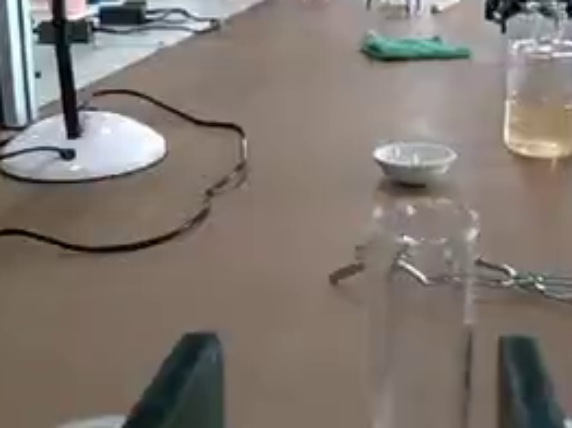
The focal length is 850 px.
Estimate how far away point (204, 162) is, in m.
0.75
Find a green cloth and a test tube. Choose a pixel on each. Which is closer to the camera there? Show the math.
Green cloth: pixel (420, 49), depth ≈ 125.9 cm
Test tube: pixel (420, 256), depth ≈ 13.8 cm
Compare the depths: 13.8 < 125.9
Closer to the camera: test tube
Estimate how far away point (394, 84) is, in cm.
107.0
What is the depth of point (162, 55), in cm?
123.6
